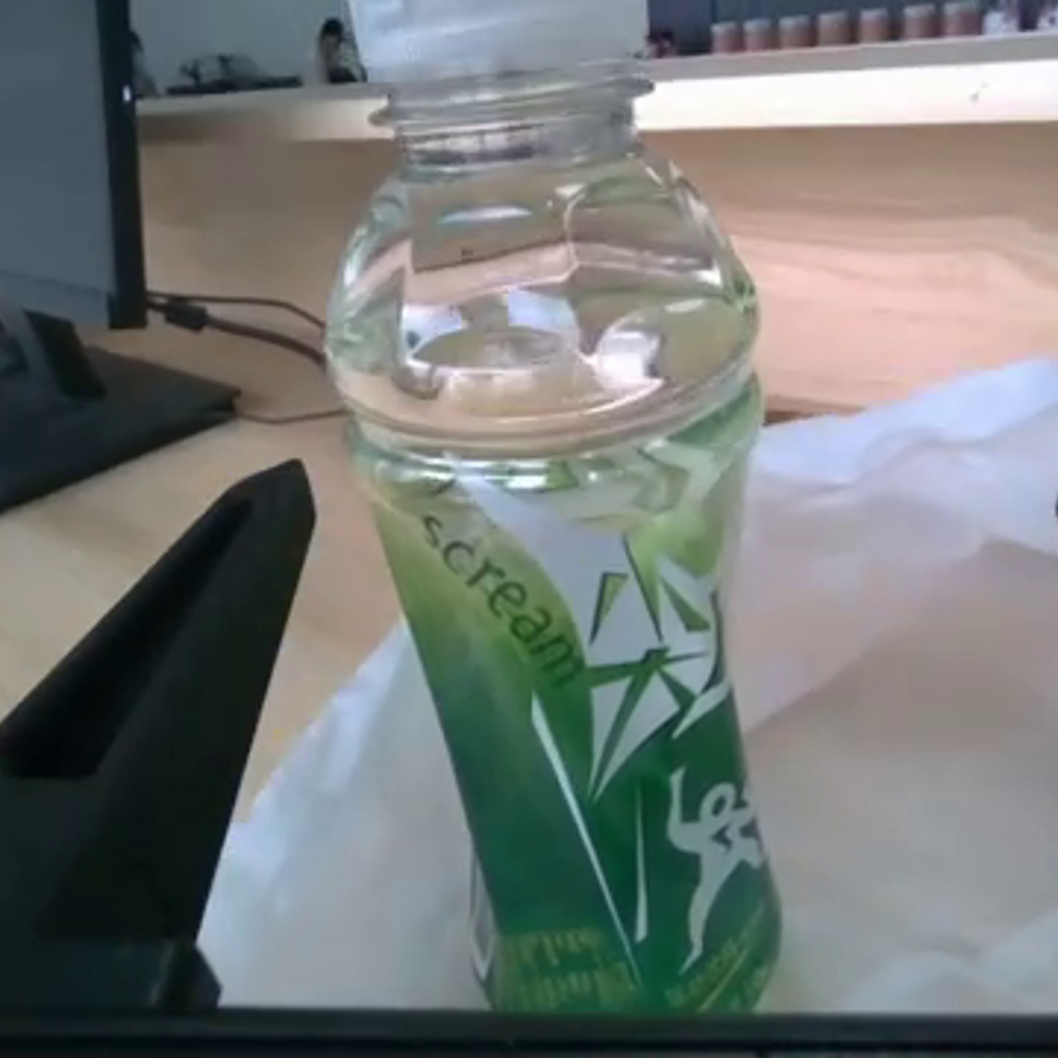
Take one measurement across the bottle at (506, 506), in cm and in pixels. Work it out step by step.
Actual size ≈ 5.0 cm
Edge pixels: (374, 512), (739, 498)
Apparent size = sqrt((739 - 374)^2 + (512 - 498)^2) = 365 px
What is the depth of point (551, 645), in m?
0.13
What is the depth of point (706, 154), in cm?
47.7
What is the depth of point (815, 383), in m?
0.51
